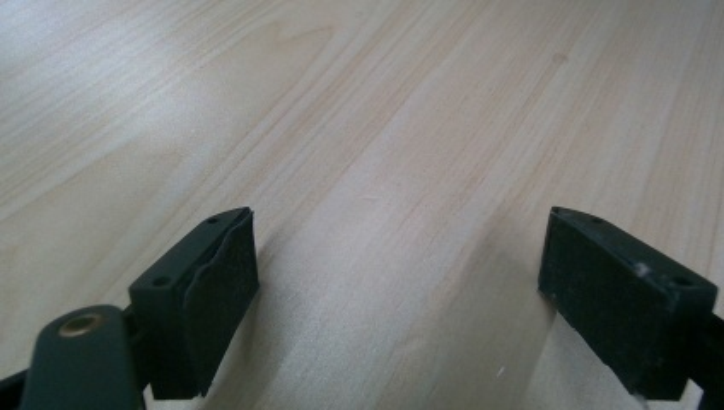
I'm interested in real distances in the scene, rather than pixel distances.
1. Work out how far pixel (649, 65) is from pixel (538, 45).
Going straight from pixel (649, 65) to pixel (538, 45) covers 4 centimetres.
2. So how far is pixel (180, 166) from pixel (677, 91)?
From pixel (180, 166) to pixel (677, 91) it is 18 centimetres.
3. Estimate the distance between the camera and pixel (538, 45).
The image puts pixel (538, 45) at a depth of 15 centimetres.
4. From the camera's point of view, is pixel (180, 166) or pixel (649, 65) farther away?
Between pixel (649, 65) and pixel (180, 166), the one lying at greater depth is pixel (649, 65).
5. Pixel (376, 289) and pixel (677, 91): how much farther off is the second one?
The front-to-back separation from pixel (376, 289) back to pixel (677, 91) is 3 centimetres.
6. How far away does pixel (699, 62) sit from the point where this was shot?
The distance between the camera and pixel (699, 62) comes out to 14 centimetres.
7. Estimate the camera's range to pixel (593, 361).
Measured from the camera, pixel (593, 361) is 9 centimetres away.
